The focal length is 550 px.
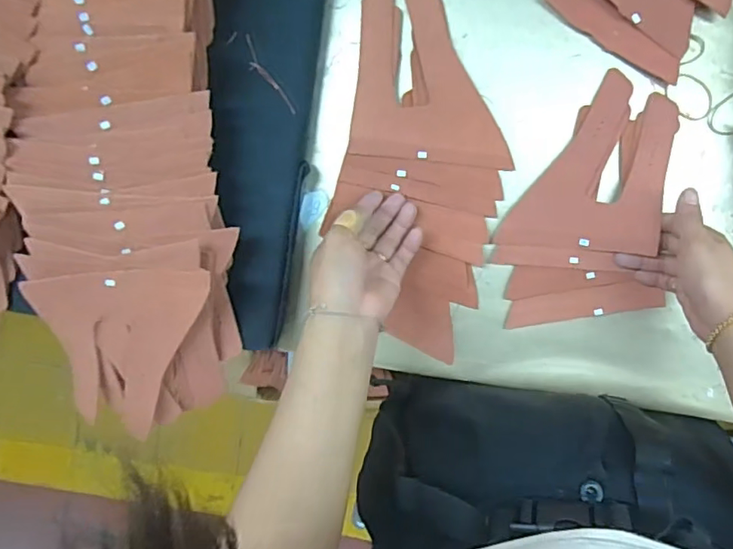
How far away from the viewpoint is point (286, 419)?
1.255 feet

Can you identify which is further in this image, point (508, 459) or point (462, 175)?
point (462, 175)

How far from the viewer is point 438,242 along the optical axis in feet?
1.699

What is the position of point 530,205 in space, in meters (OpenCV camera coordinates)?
(0.157, -0.066, 0.502)

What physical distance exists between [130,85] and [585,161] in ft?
1.298

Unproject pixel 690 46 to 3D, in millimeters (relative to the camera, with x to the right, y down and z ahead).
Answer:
(297, -210, 453)

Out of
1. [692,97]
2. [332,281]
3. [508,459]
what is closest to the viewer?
[508,459]

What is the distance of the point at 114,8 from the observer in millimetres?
459

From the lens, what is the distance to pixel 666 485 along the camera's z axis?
33.7 centimetres

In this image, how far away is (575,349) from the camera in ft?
1.652

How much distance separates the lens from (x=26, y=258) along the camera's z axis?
50.7cm

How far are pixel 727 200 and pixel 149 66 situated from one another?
1.708 feet

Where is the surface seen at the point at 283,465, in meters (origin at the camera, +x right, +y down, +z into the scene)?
(-0.050, 0.121, 0.368)

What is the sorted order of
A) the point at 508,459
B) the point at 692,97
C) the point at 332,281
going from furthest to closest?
the point at 692,97 > the point at 332,281 > the point at 508,459

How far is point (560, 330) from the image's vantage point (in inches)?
20.00

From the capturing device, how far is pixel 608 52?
1.525 ft

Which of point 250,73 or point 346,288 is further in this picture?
point 250,73

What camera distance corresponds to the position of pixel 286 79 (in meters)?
0.494

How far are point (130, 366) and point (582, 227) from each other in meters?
0.433

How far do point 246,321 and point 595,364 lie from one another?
12.98 inches

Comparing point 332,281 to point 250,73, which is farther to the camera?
point 250,73

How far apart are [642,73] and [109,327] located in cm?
52.7

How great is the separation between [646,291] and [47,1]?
567mm
